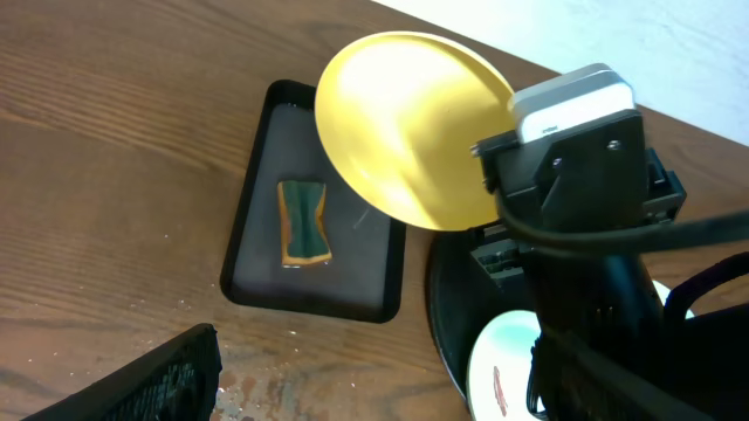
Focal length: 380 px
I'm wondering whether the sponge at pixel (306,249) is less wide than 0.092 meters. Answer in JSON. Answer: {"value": true}
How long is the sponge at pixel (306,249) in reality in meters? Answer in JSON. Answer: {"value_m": 0.095}
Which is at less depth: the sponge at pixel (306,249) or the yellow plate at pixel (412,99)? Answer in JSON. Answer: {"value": "yellow plate"}
